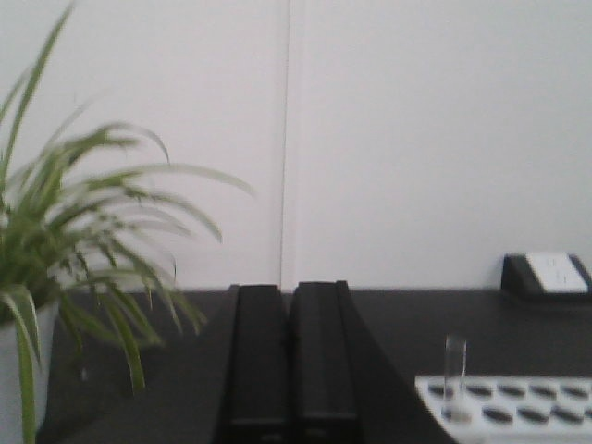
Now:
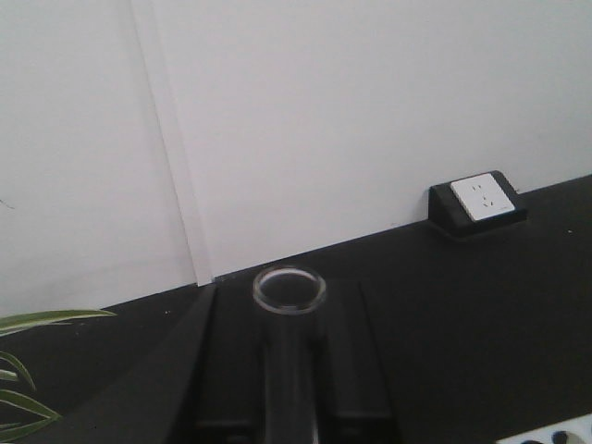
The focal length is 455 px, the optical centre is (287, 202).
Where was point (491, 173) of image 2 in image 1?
[567, 253]
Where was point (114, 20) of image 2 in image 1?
[275, 62]
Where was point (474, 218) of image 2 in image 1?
[547, 290]
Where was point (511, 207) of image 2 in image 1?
[585, 289]
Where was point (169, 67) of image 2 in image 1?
[304, 102]
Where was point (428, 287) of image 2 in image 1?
[493, 328]
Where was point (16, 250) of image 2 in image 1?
[154, 216]
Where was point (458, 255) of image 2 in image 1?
[526, 314]
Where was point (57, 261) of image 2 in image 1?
[180, 234]
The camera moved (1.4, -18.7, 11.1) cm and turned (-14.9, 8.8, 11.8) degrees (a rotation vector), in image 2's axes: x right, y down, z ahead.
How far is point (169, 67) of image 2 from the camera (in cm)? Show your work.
Match in image 1: (304, 102)
Lens distortion: small
Without the rotation = (304, 102) rotated by (14.9, -8.8, -11.8) degrees = (196, -28)
Disparity in y = -28 − 67 = -95 px
Pixels from centre = -28 − 202 = -230 px
Depth = (focal length × move down − pixels from centre × move ahead) ÷ disparity = (455 × (-18.7) − (-230) × 11.1) ÷ (-95) = (-8508.5 − (-2553)) ÷ (-95) = -5955.5 ÷ (-95) = 62.7 cm
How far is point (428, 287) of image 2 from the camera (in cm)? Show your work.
Match in image 1: (493, 328)
Lens distortion: small
Without the rotation = (493, 328) rotated by (14.9, -8.8, -11.8) degrees = (418, 170)
Disparity in y = 170 − 287 = -117 px
Pixels from centre = 170 − 202 = -32 px
Depth = (focal length × move down − pixels from centre × move ahead) ÷ disparity = (455 × (-18.7) − (-32) × 11.1) ÷ (-117) = (-8508.5 − (-355.2)) ÷ (-117) = -8153.3 ÷ (-117) = 69.7 cm
